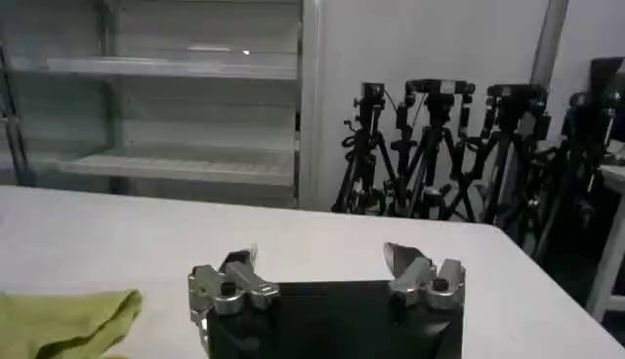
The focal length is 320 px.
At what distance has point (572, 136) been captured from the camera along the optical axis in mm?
1155

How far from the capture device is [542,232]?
121.3 cm

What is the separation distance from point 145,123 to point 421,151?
1247 mm

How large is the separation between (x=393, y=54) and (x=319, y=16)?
381mm

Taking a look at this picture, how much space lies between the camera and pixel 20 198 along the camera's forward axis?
68.0 centimetres

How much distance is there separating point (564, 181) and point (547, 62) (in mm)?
692

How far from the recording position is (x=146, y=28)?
141.9cm

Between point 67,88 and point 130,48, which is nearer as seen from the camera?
point 67,88

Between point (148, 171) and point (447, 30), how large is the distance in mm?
1421

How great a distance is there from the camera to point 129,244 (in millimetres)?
511

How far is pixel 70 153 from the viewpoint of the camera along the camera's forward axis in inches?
50.04

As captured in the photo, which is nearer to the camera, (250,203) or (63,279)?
(63,279)

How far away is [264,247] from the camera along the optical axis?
51.8cm

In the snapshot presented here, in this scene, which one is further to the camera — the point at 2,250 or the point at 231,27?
the point at 231,27

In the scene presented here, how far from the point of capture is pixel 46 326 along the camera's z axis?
0.330 meters

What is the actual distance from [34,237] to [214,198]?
102.7cm

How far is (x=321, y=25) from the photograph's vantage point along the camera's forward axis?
1.477 metres

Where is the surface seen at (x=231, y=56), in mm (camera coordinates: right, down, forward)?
(-377, -578, 1439)

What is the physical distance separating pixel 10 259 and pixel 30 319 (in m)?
0.183

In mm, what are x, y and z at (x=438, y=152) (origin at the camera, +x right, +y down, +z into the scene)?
(481, -129, 1268)

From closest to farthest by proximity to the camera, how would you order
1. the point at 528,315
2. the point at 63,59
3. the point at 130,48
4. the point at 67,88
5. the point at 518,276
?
the point at 528,315
the point at 518,276
the point at 63,59
the point at 67,88
the point at 130,48

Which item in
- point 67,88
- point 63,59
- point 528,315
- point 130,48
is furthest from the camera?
point 130,48

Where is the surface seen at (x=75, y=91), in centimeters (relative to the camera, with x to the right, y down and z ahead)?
(-96.8, -37.9, 128.6)
